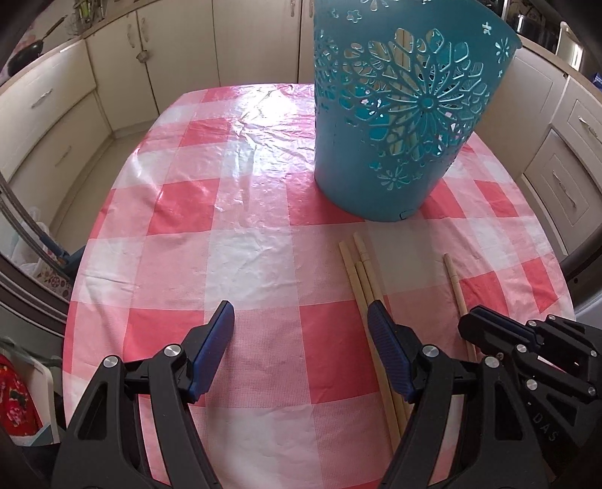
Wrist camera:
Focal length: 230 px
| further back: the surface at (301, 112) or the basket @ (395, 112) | surface at (301, 112) |
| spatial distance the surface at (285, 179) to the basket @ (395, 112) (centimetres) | 11.1 |
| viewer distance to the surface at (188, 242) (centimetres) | 14.8 |
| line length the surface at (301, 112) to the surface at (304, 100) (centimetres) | 4.2 |
